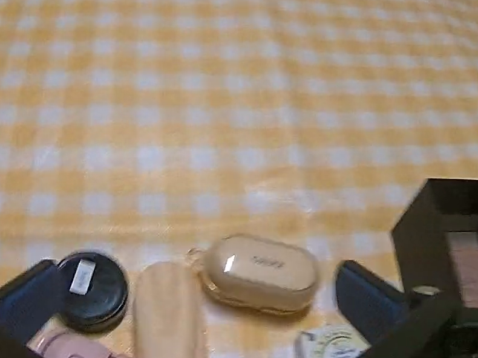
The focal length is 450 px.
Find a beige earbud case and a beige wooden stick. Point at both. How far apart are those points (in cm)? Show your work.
Beige earbud case: at (261, 273), depth ≈ 25.6 cm
Beige wooden stick: at (167, 325), depth ≈ 24.1 cm
Gap across the image ≈ 6.0 cm
Depth gap = 25.6 − 24.1 = 1.5 cm
Straight-line distance = √(gap across the image² + depth gap²) = √(6.0² + 1.5²) = 6.2 cm
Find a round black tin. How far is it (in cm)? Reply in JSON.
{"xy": [95, 291], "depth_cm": 25.3}
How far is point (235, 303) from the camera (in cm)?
27.0
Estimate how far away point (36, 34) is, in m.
0.390
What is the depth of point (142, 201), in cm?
31.3
